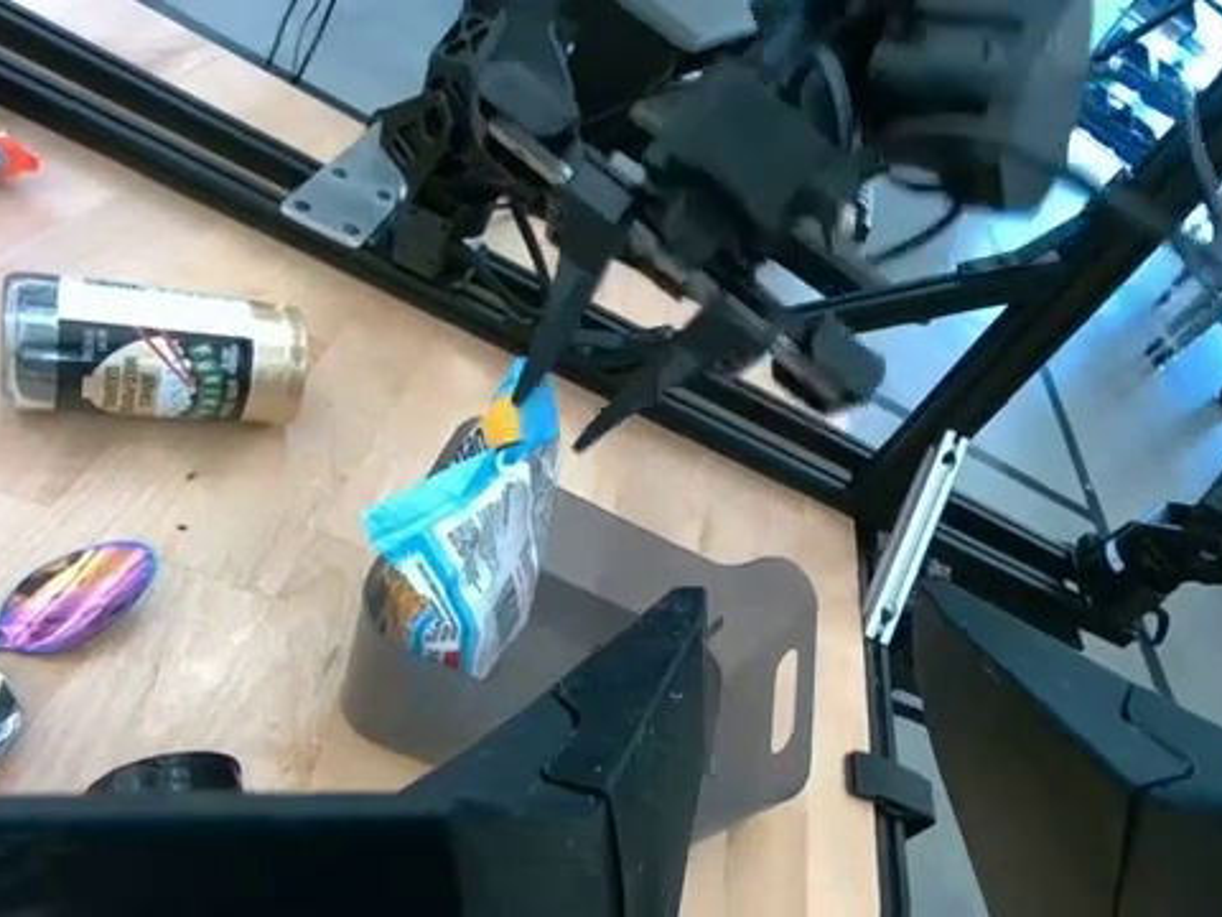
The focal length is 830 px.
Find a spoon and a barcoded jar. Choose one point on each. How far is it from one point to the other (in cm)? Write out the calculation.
Spoon: pixel (80, 589), depth ≈ 30.6 cm
Barcoded jar: pixel (120, 347), depth ≈ 34.8 cm
Offset in the image plane ≈ 9.8 cm
Depth offset = 34.8 - 30.6 = 4.2 cm
Distance = √(offset in the image plane² + depth offset²) = √(9.8² + 4.2²) = 10.7 cm
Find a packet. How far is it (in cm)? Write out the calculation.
Pixel: (459, 531)
Edge pixels: (387, 634), (556, 462)
Apparent span = √((556 - 387)² + (634 - 462)²) = 241 px
Actual span ≈ 9.0 cm
Distance from the camera = focal length · actual span / apparent span = 830 · 9.0 / 241 = 31.0 cm
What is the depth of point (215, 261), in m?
0.473
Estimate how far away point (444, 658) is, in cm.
30.4
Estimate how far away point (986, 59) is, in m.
0.272
